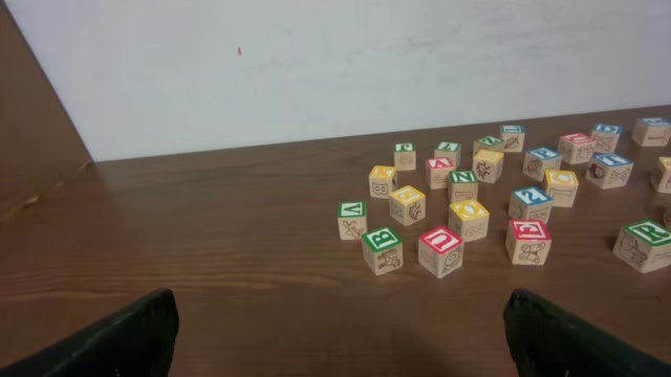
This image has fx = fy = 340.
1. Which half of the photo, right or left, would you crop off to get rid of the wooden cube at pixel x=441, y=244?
right
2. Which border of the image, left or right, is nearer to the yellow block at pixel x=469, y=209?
right
